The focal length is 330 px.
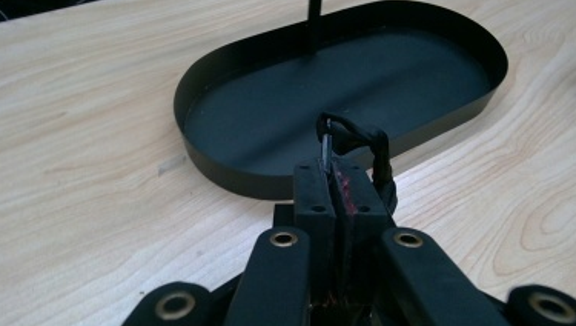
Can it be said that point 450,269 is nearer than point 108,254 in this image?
Yes

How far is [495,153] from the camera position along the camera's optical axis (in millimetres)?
261

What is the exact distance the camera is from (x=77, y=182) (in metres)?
0.237

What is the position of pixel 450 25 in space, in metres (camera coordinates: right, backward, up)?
(0.167, -0.339, 0.141)

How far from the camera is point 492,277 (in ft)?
0.655

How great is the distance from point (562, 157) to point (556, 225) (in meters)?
0.069

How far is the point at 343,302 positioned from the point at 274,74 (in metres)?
0.255

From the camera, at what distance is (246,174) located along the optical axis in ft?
0.689

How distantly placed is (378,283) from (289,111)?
0.218 meters

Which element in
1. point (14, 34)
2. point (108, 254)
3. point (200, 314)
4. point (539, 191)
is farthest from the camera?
point (14, 34)

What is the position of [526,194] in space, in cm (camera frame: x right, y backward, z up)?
(17.3, -23.7, -2.3)

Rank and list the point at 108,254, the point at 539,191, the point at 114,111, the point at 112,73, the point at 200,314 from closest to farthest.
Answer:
the point at 200,314 < the point at 108,254 < the point at 539,191 < the point at 114,111 < the point at 112,73

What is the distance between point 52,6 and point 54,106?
4.693 ft

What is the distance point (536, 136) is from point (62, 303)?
360 millimetres

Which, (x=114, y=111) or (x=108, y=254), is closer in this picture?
(x=108, y=254)

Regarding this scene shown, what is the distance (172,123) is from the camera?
0.274 meters

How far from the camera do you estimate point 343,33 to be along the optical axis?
0.347 m

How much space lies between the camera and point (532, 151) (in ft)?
0.861

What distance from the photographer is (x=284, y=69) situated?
1.031 ft

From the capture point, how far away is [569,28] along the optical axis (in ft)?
1.244

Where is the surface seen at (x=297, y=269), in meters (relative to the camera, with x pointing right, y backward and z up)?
(0.002, -0.062, -0.020)

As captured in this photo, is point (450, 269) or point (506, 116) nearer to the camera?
point (450, 269)

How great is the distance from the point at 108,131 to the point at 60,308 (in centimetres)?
13.5
